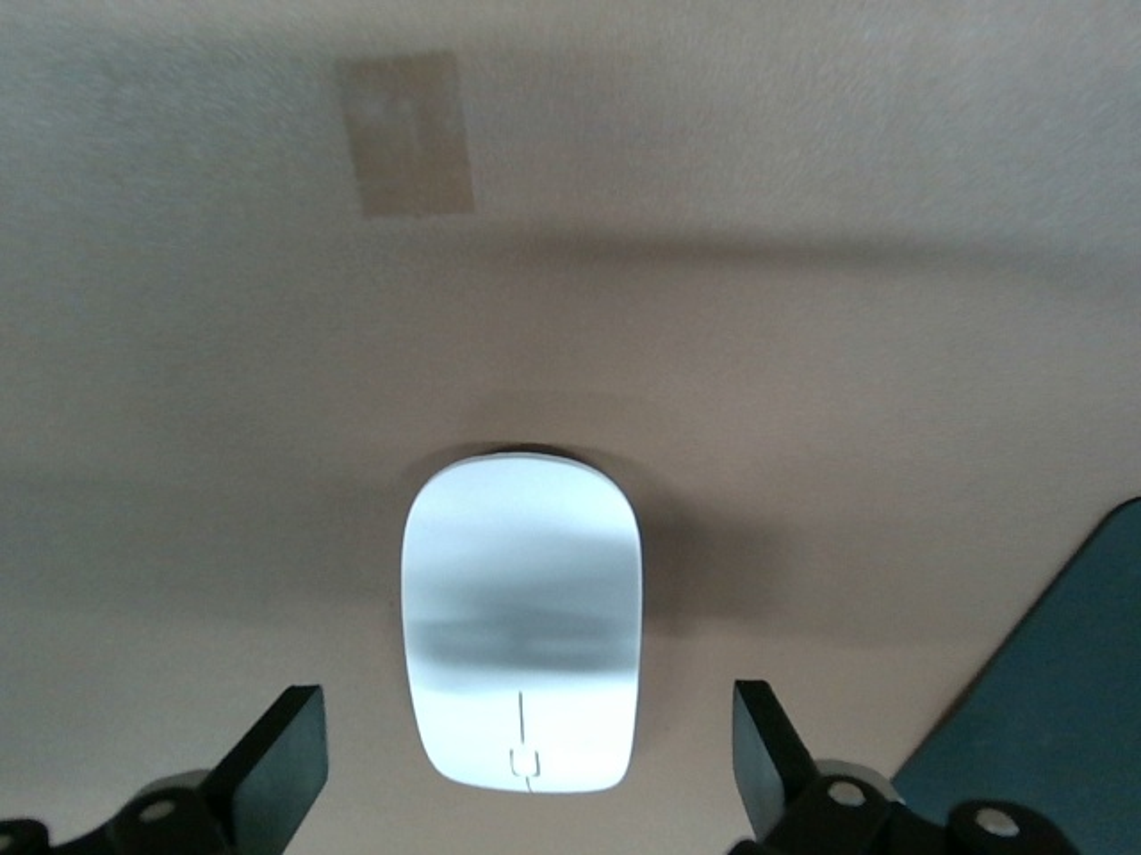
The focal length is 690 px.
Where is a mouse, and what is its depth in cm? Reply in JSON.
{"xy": [521, 560], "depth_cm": 16.4}
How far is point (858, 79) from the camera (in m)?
0.13
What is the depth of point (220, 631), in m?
0.19
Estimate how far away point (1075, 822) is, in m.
0.21
